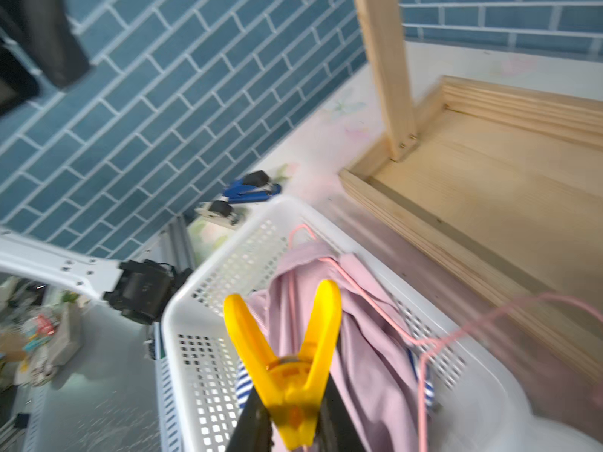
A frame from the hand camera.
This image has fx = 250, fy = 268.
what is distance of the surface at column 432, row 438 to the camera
About 246 mm.
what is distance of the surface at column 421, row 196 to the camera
About 402 mm.
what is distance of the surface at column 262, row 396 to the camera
About 71 mm.
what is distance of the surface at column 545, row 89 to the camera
About 426 mm.
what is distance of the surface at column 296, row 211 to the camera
About 372 mm.
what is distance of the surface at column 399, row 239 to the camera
About 382 mm.
